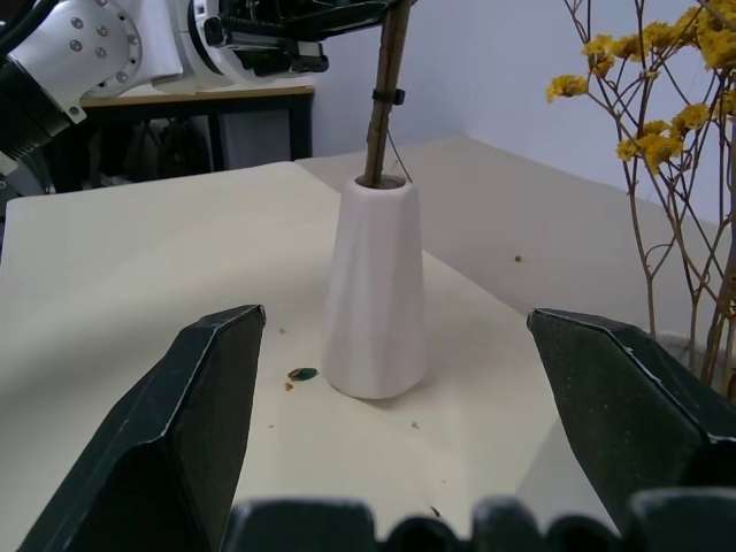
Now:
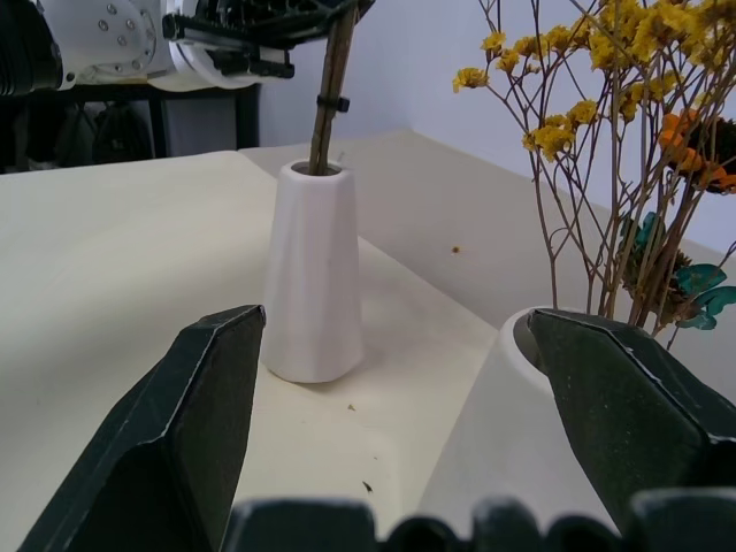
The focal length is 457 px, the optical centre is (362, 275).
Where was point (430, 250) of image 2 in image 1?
[492, 259]
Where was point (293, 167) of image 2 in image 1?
[357, 180]
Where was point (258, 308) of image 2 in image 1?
on the gripper
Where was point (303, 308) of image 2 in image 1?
[366, 323]
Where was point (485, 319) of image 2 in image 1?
hidden
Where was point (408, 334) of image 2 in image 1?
[473, 348]
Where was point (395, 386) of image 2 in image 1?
[460, 404]
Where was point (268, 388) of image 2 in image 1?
[329, 403]
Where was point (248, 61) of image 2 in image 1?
moved
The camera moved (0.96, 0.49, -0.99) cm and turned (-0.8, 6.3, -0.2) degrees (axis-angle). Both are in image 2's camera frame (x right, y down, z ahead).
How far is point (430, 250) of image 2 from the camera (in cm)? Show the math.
In image 1: (492, 259)
Lens distortion: small
Without the rotation = (492, 259) rotated by (0.8, -6.3, 0.2) degrees = (439, 253)
Shift in x = 439 - 430 = 9 px, too small to triangulate
Depth by eye ≈ 54.6 cm
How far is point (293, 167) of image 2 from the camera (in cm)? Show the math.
In image 1: (357, 180)
Lens distortion: small
Without the rotation = (357, 180) rotated by (0.8, -6.3, 0.2) degrees = (307, 172)
Shift in x = 307 - 293 = 14 px
Pixels from centre = 307 - 362 = -55 px
Depth = (focal length · move right - pixels from centre · move ahead) / shift = (457 · 0.96 - (-55) · (-0.99)) / 14 = (438.72 - 54.45) / 14 = 384.27 / 14 = 27.4 cm
